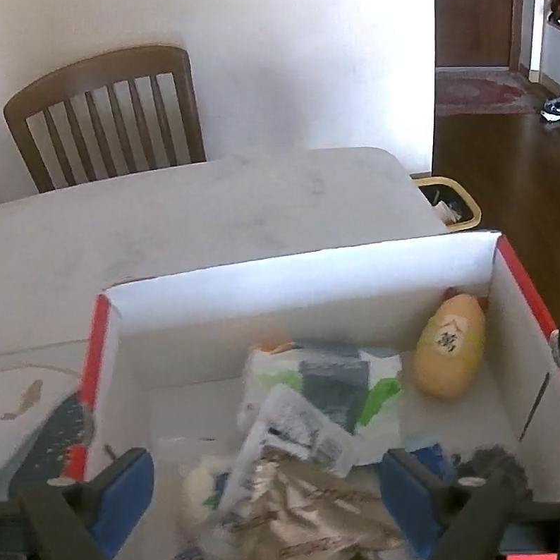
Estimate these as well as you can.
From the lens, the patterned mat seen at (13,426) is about 16.4 inches away.
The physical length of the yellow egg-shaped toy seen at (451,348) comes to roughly 3.1 inches.
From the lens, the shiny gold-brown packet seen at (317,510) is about 10.7 inches away.
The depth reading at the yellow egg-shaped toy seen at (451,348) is 13.4 inches.
